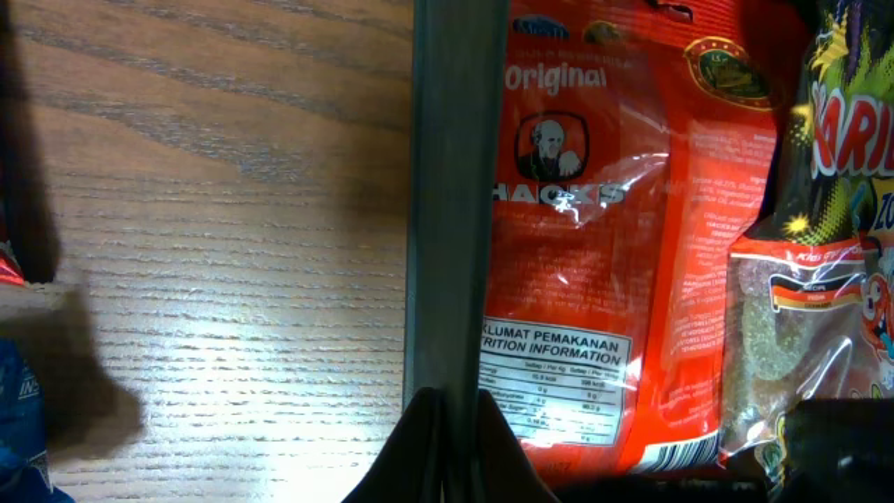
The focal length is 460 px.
Operator: Which direction and how far sideways to align the fingertips with the small blue packet? In m, please.
Robot: Left: 0.107 meters
